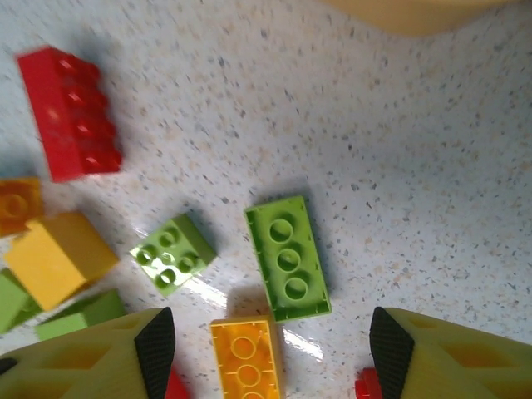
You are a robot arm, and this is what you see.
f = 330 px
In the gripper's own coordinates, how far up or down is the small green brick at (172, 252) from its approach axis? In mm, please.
26mm down

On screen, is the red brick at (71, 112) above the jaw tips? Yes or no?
yes

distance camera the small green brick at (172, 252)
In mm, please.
170mm

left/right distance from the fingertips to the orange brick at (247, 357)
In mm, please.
12mm to the left

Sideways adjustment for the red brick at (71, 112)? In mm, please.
97mm to the left

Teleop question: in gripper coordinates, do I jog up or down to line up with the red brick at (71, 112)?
up

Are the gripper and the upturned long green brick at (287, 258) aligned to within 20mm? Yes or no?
no

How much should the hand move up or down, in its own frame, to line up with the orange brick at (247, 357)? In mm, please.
77mm down

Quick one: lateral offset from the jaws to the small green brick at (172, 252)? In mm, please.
51mm to the left

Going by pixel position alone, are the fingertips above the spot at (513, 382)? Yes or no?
yes

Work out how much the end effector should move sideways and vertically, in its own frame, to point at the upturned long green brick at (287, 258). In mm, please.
9mm to the right; 31mm down

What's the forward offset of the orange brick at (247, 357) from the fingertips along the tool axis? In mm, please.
49mm

